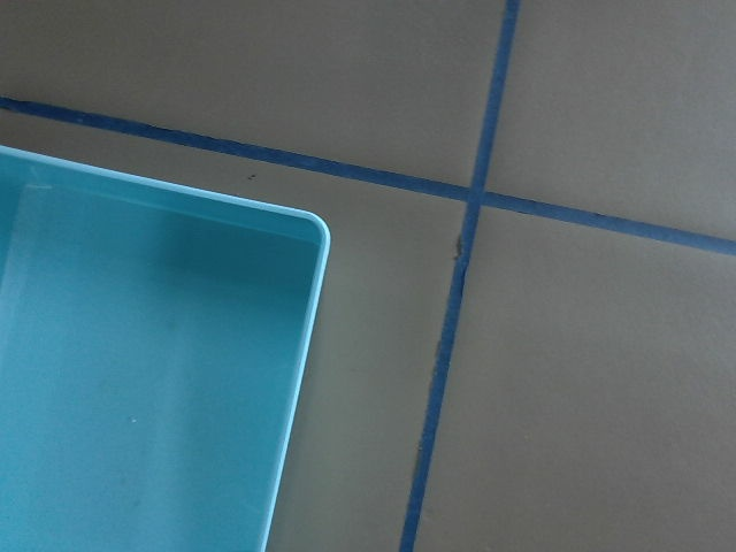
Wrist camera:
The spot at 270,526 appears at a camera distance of 384 millimetres.
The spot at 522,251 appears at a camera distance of 384 millimetres.
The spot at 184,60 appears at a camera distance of 390 millimetres.
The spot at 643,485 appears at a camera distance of 381 millimetres.
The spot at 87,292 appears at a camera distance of 385 millimetres.
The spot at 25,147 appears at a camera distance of 390 millimetres.
